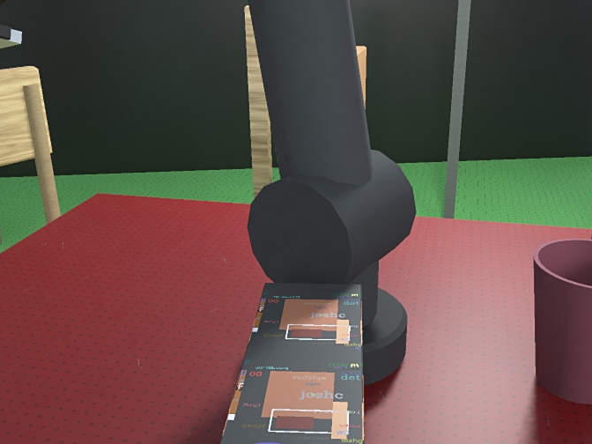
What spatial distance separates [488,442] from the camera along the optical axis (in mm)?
399

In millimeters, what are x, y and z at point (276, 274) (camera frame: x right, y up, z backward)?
(-14, -37, -447)

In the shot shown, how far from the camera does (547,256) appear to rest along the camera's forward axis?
0.452 m

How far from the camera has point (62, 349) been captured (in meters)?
0.512

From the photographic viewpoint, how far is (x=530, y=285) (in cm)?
59.0

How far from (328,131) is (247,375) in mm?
169

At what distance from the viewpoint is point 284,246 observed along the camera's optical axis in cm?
43.4

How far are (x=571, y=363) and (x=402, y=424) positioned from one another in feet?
0.396

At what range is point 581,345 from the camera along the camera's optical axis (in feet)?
1.346

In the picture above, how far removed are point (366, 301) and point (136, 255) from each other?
30.6 cm

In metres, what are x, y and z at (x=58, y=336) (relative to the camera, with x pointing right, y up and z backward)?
(-0.195, -0.094, -0.530)

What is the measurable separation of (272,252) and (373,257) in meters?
0.070

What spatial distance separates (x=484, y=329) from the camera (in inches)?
20.59

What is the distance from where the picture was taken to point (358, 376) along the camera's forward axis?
12.41 inches

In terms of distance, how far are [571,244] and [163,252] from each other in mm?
407

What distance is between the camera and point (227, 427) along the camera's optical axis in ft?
0.929

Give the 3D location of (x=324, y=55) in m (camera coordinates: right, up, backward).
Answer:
(0.018, 0.105, -0.399)
